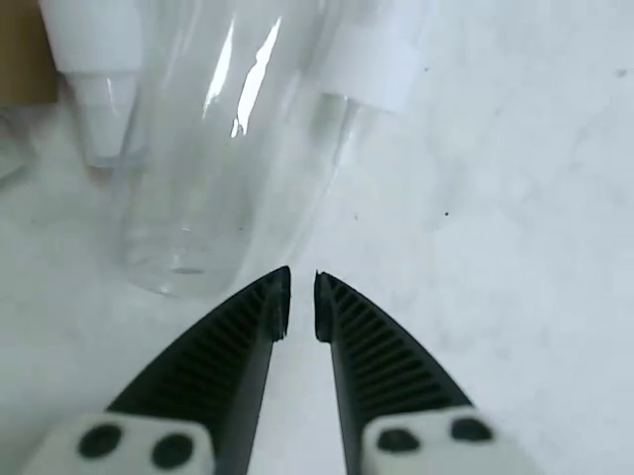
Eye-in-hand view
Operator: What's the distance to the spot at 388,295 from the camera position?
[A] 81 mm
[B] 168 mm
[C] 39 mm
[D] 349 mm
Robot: [B] 168 mm
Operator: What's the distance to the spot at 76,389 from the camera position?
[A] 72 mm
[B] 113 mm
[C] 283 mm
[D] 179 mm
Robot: [D] 179 mm
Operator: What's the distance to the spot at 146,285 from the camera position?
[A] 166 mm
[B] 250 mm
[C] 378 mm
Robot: [A] 166 mm
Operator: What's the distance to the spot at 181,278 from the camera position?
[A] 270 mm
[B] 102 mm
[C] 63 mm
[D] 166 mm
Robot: [D] 166 mm
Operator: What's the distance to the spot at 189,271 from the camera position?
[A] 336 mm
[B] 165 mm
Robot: [B] 165 mm
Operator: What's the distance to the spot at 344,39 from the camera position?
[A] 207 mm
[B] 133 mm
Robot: [B] 133 mm
